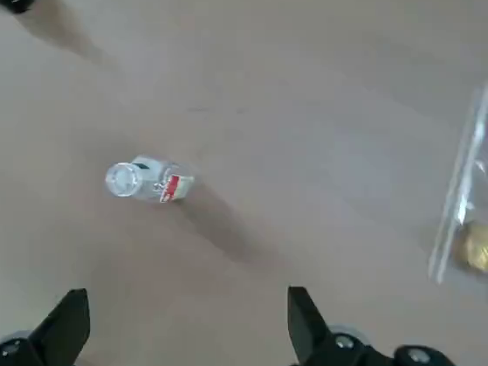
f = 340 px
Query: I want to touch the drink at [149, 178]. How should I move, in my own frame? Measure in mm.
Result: 70 mm to the left, 12 mm up and 286 mm forward to reach the drink at [149, 178].
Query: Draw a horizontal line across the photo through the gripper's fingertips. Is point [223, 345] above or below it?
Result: In the photo, point [223, 345] is below the gripper's fingertips.
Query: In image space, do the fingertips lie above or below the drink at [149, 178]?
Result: In the image, the fingertips are below the drink at [149, 178].
